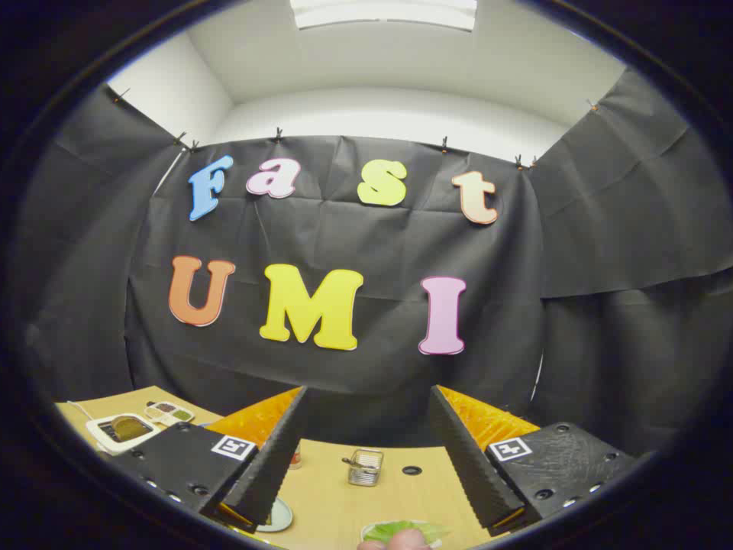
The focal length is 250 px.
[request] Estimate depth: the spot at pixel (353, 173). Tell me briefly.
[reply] Approximately 0.951 meters.
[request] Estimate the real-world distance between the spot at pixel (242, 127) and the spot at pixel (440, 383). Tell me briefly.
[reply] ~1.981 meters
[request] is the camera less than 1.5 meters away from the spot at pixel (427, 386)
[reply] yes
